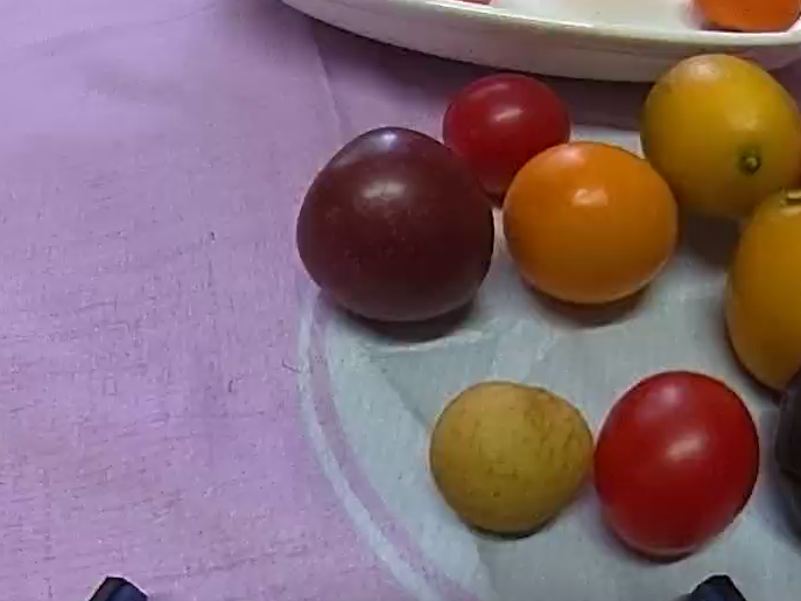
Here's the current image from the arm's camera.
Suppose a pointer is wrongly resting on the small red tomato @ [674, 451] instead of the small beige fruit @ [513, 451]. To fix it, should it slide left or right in the picture? Format: JSON
Answer:
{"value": "left"}
If I want to set a napkin beside the small red tomato @ [674, 451] on the side away from the small beige fruit @ [513, 451], which side of the small red tomato @ [674, 451] is that in the image, left or right? Format: JSON
Answer:
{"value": "right"}
